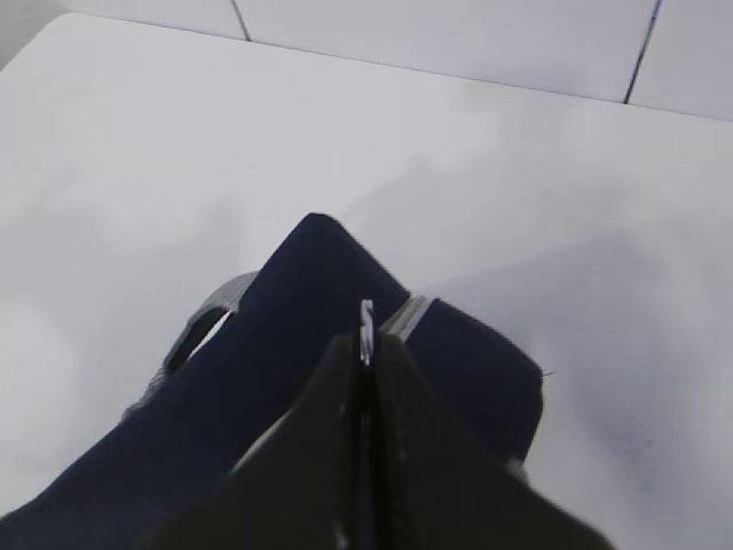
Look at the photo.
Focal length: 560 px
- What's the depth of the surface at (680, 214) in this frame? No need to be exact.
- 42 centimeters.
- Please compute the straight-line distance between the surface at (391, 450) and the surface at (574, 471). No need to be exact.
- 32 centimeters.
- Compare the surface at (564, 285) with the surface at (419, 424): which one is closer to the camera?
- The surface at (419, 424).
